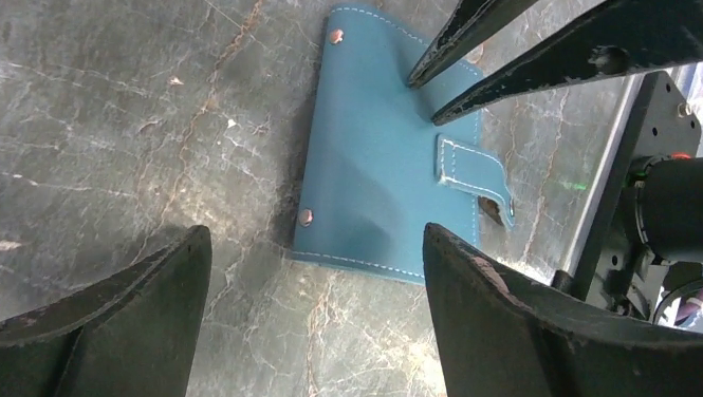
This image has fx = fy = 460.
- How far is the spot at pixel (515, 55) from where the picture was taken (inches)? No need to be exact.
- Approximately 10 in.
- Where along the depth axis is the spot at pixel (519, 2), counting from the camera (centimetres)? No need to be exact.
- Approximately 15 cm.
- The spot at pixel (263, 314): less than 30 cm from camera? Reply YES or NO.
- YES.
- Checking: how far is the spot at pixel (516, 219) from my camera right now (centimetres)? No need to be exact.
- Approximately 25 cm.
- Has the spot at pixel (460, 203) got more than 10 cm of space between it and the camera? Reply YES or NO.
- YES.
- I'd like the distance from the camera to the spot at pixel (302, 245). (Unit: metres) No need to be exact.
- Approximately 0.16 m.
